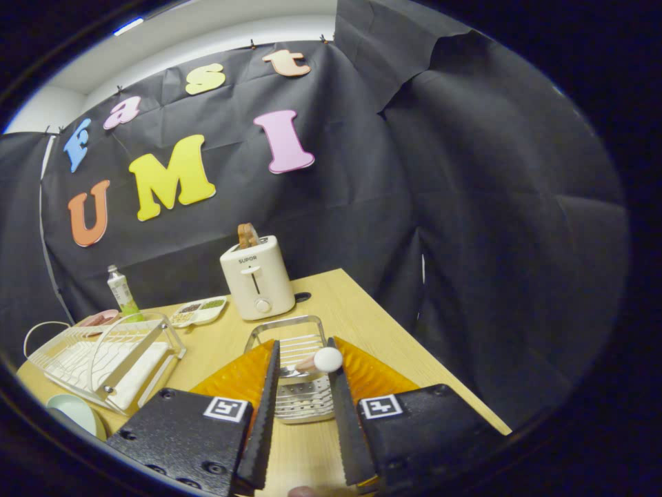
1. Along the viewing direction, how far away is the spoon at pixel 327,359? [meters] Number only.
0.099
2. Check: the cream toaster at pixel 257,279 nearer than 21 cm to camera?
no
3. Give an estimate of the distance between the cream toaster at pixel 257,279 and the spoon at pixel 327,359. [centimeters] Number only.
33.0
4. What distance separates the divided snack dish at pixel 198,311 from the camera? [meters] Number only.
0.476
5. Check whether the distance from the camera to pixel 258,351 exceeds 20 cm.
no
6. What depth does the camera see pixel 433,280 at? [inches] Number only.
31.9
